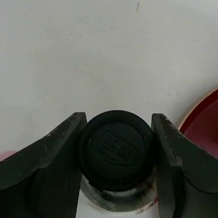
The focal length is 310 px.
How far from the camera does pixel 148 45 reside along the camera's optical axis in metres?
0.402

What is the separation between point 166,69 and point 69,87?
0.125m

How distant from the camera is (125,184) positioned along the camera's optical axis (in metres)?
0.121

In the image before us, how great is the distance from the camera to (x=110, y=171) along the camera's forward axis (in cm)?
12.1

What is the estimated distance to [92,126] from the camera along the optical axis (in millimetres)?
126

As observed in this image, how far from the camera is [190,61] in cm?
39.4

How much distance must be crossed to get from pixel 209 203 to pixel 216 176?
0.033 metres

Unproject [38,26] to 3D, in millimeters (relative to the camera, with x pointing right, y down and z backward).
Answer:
(-94, -112, -418)

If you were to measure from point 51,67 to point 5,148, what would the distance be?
113 mm

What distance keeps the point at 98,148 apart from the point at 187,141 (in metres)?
0.036

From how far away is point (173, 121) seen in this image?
37.5 cm

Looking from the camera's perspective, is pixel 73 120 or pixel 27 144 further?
pixel 27 144

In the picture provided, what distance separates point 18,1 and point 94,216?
0.300 metres

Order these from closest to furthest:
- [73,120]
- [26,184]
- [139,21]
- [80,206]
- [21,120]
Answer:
1. [26,184]
2. [73,120]
3. [80,206]
4. [21,120]
5. [139,21]

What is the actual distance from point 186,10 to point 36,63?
0.701ft

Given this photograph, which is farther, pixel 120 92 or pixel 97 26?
pixel 97 26

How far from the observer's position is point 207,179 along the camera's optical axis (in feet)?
0.235

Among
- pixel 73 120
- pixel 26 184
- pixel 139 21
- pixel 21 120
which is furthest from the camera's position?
pixel 139 21

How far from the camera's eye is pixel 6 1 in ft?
1.412

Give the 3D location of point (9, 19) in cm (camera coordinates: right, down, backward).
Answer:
(-13.5, -12.2, -42.2)

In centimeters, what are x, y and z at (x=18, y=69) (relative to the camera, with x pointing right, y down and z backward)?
(-11.5, -5.2, -40.3)

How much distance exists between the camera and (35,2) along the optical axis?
428 mm
